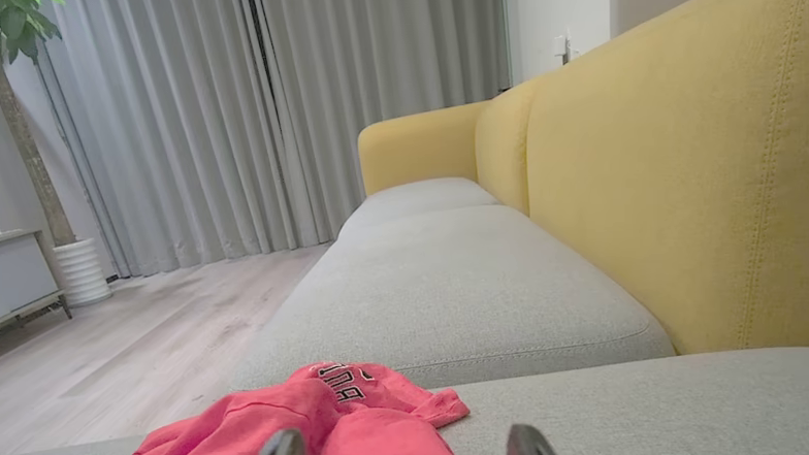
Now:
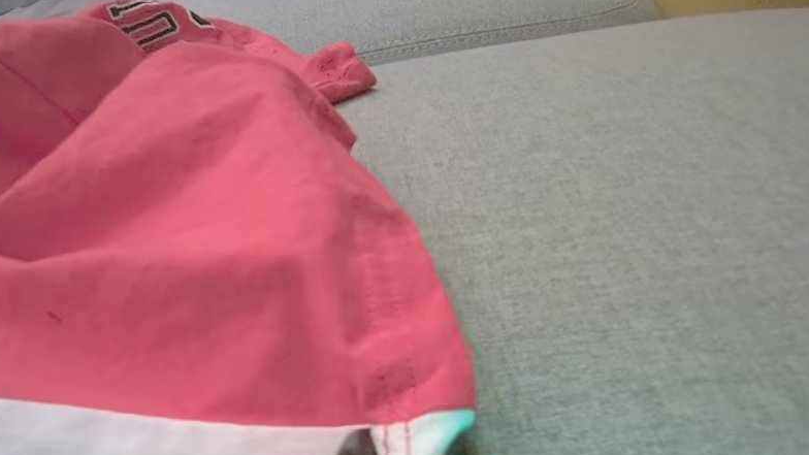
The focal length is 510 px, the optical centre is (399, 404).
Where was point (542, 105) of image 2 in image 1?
[579, 439]
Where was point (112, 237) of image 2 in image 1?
out of view
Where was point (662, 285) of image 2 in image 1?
out of view
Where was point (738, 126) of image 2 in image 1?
out of view
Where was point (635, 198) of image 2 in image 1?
out of view
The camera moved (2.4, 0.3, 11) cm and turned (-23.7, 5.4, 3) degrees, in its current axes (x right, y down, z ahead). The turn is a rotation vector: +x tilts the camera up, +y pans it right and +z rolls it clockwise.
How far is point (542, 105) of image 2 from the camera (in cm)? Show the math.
In image 1: (579, 439)
Lens distortion: small
With the camera's turn undone = (579, 439) rotated by (23.7, -5.4, -3) degrees = (531, 214)
Disparity in y = 214 - 105 = 109 px
Pixels from centre = 214 - 404 = -190 px
Depth = (focal length * move down - pixels from centre * move ahead) / disparity = (510 * 0.3 - (-190) * 11) / 109 = (153 - (-2090)) / 109 = 2243 / 109 = 20.6 cm
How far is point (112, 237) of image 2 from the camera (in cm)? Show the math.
In image 1: out of view, so can't triangulate
Estimated depth ≈ 14.4 cm
